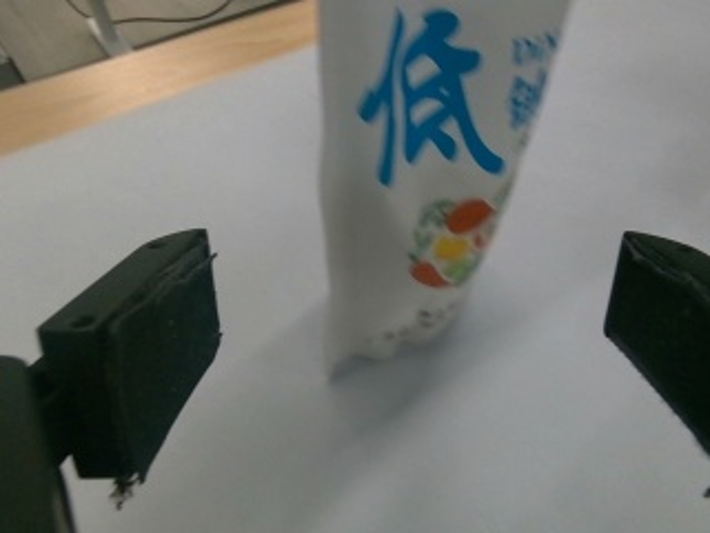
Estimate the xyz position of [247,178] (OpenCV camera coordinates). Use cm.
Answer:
(-5.6, -4.6, 25.5)

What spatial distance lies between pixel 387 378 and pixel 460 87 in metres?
0.115

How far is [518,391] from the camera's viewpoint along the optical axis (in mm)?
184

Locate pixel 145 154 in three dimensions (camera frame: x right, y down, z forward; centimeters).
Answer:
(-11.3, -6.1, 26.6)

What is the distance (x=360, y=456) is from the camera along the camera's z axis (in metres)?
0.171

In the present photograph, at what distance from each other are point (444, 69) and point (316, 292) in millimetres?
123

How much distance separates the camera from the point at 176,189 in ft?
0.820

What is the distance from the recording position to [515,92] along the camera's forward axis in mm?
119

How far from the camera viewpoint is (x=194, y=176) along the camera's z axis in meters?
0.256

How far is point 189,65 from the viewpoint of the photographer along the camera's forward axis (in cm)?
35.6

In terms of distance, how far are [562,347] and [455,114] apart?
12.2 cm

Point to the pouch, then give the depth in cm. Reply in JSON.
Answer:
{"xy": [433, 167], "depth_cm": 12.7}

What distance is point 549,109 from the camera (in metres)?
0.294

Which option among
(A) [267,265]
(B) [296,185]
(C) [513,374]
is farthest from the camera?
(B) [296,185]

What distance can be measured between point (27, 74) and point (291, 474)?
168.1 centimetres

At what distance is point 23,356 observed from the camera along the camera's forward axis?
0.194 m

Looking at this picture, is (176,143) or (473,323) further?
(176,143)

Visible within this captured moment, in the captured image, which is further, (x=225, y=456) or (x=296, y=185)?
(x=296, y=185)
